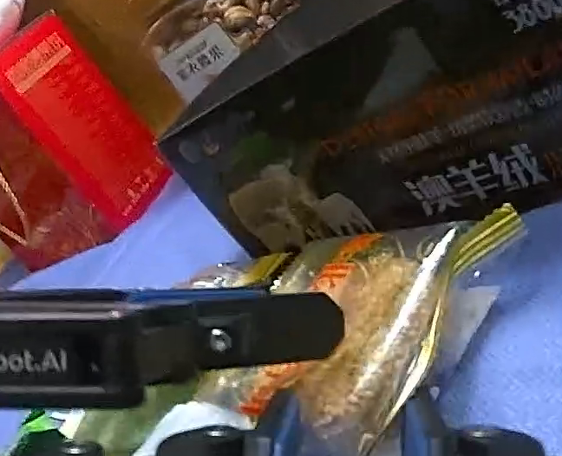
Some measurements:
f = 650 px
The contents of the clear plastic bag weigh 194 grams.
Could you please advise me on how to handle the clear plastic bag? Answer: Please grip it gently so that the thin plastic does not tear and spill its contents.
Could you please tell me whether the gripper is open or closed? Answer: The gripper appears to be open, with its two fingertips apart at the bottom of the view.
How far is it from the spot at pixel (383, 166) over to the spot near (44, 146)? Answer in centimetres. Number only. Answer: 38
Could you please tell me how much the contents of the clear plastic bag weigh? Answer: The contents of the clear plastic bag weigh 194 grams.
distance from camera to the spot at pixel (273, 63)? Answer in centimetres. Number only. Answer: 23
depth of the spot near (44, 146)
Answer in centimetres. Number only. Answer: 51
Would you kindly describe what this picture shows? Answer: A robot gripper is positioned over a clear plastic bag of tan contents on a blue cloth, with a large black box with Chinese lettering and a red package behind it.
